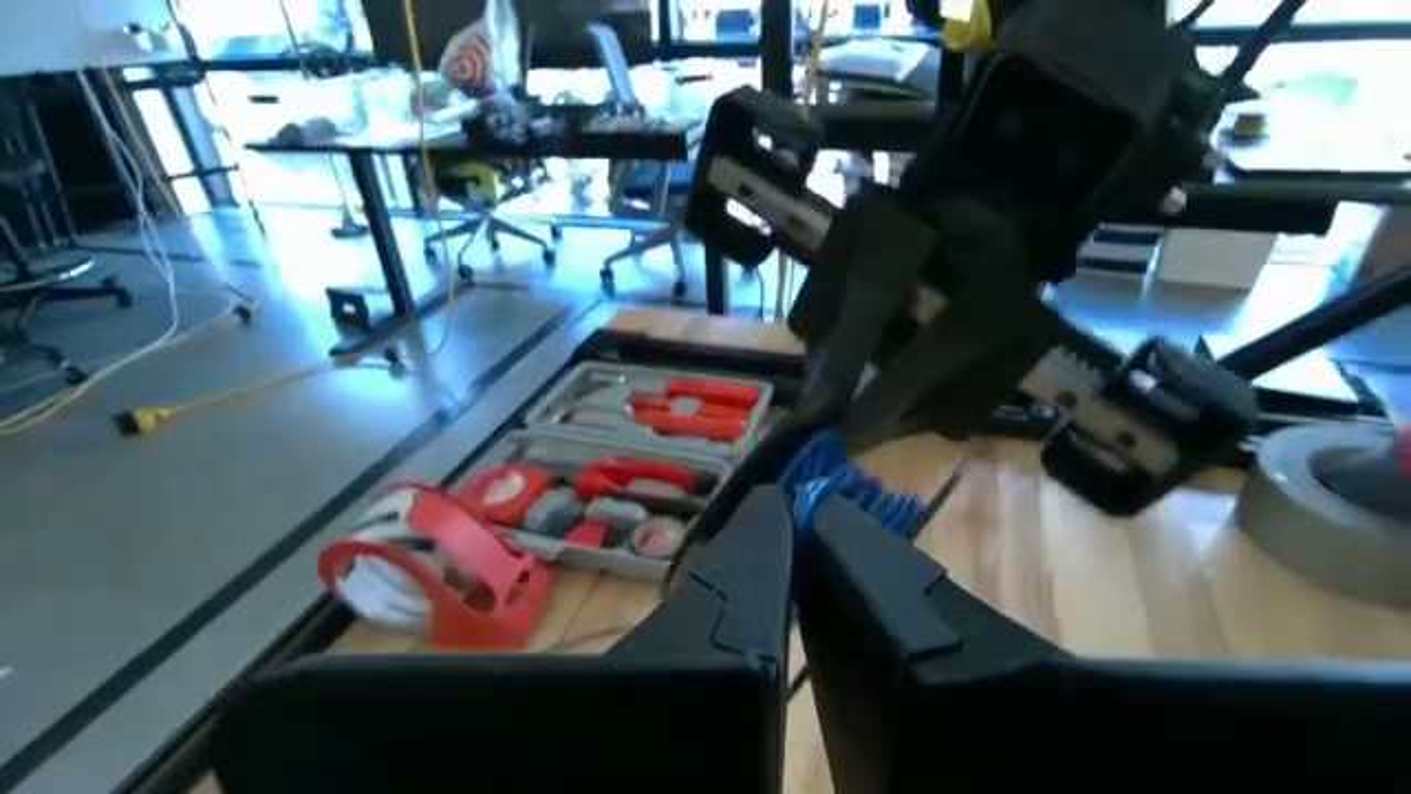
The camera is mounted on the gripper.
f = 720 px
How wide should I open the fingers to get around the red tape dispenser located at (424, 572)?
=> 12.4 centimeters.
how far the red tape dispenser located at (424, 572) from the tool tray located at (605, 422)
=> 24.2 centimeters.
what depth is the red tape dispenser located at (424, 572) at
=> 42.0 centimeters.
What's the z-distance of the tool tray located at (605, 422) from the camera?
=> 63.5 centimeters.
